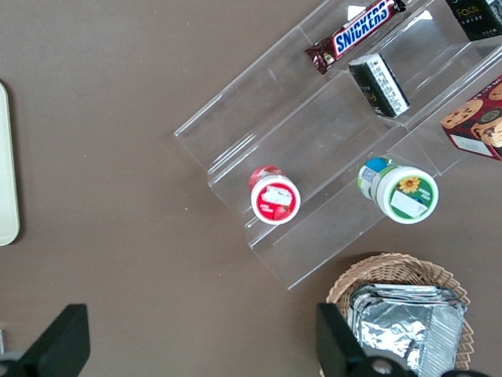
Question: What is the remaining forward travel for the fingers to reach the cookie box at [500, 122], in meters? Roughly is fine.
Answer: 0.22 m

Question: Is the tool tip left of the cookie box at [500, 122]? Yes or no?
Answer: yes

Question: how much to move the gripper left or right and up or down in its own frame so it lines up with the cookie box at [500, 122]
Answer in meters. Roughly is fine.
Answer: 0.26 m to the right, 0.07 m up

